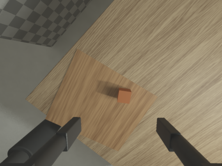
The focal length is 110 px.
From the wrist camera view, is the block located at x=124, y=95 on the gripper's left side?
No

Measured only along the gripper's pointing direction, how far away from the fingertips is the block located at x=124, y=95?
8.1 in

